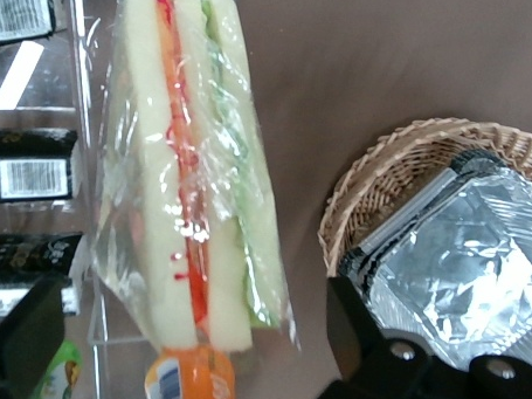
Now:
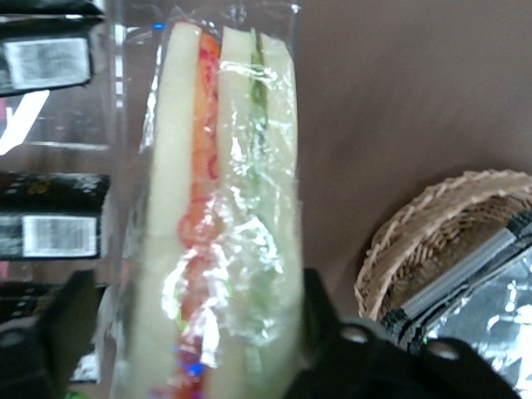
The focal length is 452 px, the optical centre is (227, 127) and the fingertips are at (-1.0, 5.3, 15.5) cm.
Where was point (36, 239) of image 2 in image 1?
[12, 181]
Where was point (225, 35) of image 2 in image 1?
out of view
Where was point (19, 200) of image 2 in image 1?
out of view
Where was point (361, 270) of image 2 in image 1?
[323, 218]
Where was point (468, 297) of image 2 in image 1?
[416, 230]
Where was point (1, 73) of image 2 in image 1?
out of view
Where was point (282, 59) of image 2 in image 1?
[227, 3]
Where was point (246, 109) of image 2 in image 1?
[203, 44]
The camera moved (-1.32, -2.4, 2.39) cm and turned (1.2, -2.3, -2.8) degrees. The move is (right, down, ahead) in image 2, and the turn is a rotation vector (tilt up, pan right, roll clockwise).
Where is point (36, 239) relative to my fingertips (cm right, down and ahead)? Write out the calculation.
Same point in image 1: (12, 181)
Lens distortion: small
Without the rotation = (12, 181) rotated by (-1.2, 2.3, 2.8) degrees = (31, 180)
Disparity in y = 180 - 239 = -59 px
Pixels from centre = 180 - 127 = 53 px
Depth = (focal length * move down - pixels from centre * move ahead) / disparity = (452 * (-2.4) - 53 * 2.39) / (-59) = (-1084.8 - 126.67) / (-59) = -1211.47 / (-59) = 20.5 cm
Right of the camera = (x - centre x) * depth / focal length = (36 - 227) * 20.5 / 452 = -8.7 cm
Down from the camera = (y - centre y) * depth / focal length = (239 - 127) * 20.5 / 452 = 5.1 cm
Offset = (right, down, depth) - fingertips = (-8.7, 5.1, 20.5) - (-1.0, 5.3, 15.5) = (-7.7, -0.2, 5.0) cm
Between the fingers? no
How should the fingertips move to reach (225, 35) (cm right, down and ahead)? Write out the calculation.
Same point in image 1: out of view, so can't triangulate
Depth: about 17.0 cm
Right of the camera = (x - centre x) * depth / focal length = (225 - 227) * 17.0 / 452 = -0.1 cm
Down from the camera = (y - centre y) * depth / focal length = (35 - 127) * 17.0 / 452 = -3.5 cm
Offset = (right, down, depth) - fingertips = (-0.1, -3.5, 17.0) - (-1.0, 5.3, 15.5) = (0.9, -8.8, 1.5) cm
Between the fingers? no
